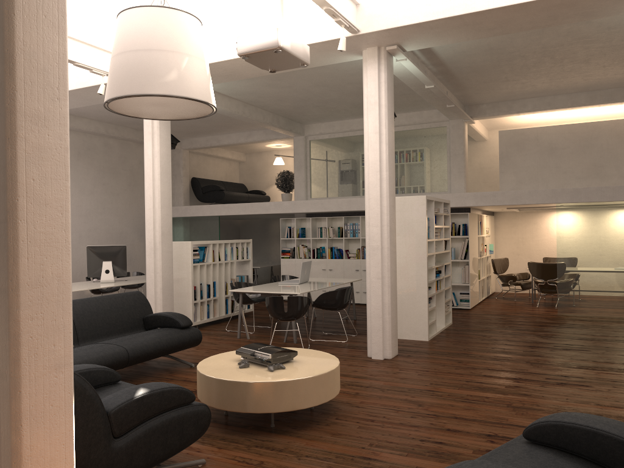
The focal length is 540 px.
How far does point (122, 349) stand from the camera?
712cm

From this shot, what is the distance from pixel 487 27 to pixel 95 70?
663 cm

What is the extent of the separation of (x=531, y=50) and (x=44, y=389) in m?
9.77

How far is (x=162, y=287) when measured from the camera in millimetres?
10809

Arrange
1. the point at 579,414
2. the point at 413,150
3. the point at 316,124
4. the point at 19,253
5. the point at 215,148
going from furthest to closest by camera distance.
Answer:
the point at 215,148 > the point at 316,124 > the point at 413,150 > the point at 579,414 > the point at 19,253

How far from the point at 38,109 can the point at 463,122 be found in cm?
1273

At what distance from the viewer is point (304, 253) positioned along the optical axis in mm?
15941

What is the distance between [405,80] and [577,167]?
586 cm

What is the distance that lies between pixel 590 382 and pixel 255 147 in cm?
1560

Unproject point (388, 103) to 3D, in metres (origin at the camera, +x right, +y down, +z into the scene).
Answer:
(1.23, -2.09, 8.69)

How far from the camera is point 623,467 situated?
10.6ft

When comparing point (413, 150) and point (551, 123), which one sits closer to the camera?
point (413, 150)

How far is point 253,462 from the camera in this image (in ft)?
15.9

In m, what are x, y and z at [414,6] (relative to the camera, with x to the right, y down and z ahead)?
(1.44, -3.22, 7.64)

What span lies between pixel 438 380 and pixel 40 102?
605 centimetres

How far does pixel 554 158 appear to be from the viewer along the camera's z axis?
13.8m

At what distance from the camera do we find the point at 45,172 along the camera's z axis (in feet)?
10.3

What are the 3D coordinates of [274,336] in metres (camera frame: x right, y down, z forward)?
(-0.74, 2.03, 10.71)

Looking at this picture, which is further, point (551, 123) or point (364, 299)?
point (551, 123)

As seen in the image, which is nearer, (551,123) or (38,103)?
(38,103)

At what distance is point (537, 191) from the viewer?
1268 cm

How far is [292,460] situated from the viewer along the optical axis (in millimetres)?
4845

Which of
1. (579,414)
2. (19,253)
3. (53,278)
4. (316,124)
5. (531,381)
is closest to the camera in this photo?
(19,253)
